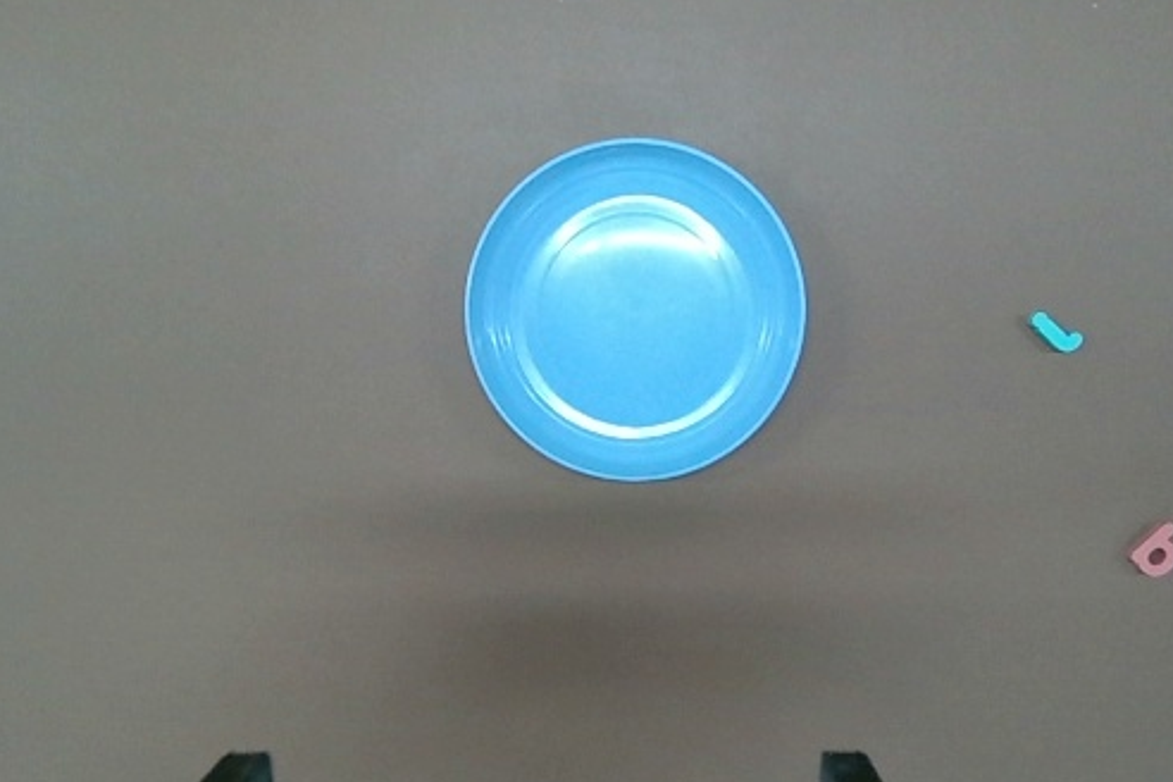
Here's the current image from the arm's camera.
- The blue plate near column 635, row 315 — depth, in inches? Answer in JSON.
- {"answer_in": 21.8}
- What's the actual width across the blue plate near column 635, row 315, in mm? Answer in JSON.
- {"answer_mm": 196}
